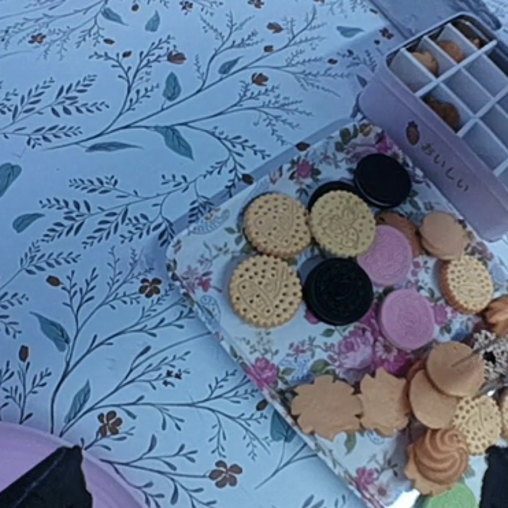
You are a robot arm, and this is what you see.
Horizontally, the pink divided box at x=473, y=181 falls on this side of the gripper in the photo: right
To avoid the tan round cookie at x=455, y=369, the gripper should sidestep left.
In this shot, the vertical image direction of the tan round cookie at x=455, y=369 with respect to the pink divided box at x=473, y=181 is down.
